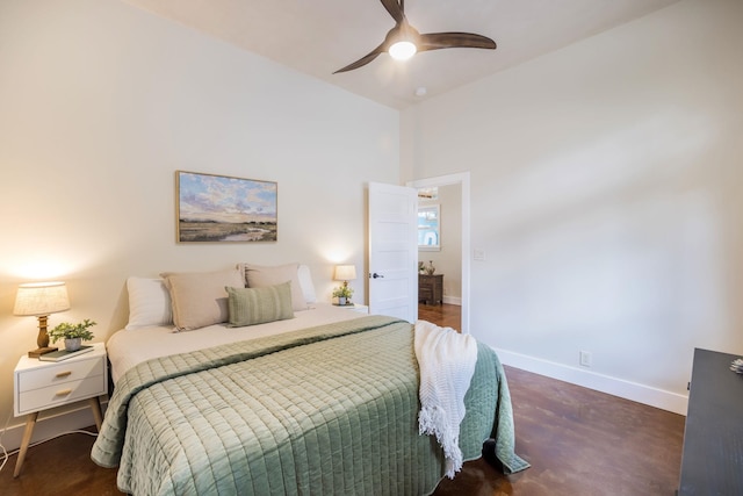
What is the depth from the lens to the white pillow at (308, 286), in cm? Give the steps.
Edge pixels: (301, 264), (311, 303)
True size across the line of sight ≈ 39.7 cm
Size in the image = √((311 - 301)² + (303 - 264)²) = 40 px
Focal length ≈ 330 px
Depth = focal length × true size / size in the image = 330 × 39.7 / 40 = 327.5 cm
